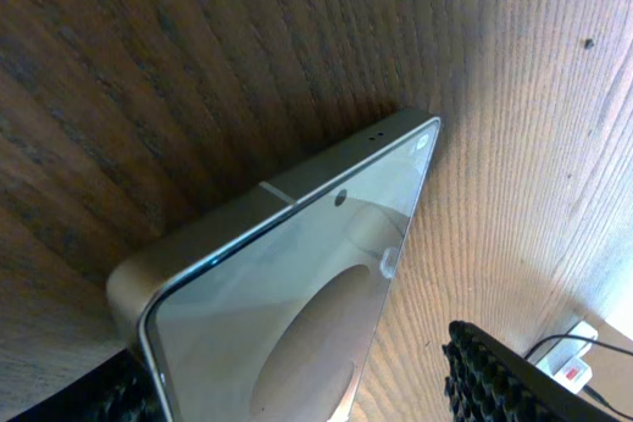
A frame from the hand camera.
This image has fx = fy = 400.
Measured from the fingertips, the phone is 3 centimeters away.
